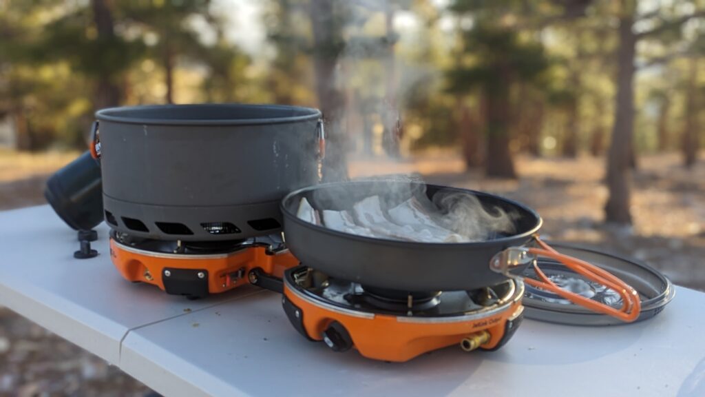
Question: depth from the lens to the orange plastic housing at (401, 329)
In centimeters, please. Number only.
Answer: 91.0

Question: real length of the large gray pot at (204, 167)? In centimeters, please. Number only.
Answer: 24.3

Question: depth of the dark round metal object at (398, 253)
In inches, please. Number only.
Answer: 34.4

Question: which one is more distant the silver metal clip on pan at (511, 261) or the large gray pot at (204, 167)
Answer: large gray pot

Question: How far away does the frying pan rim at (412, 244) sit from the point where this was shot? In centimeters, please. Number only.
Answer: 86.5

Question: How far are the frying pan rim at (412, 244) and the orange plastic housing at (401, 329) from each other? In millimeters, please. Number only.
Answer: 98

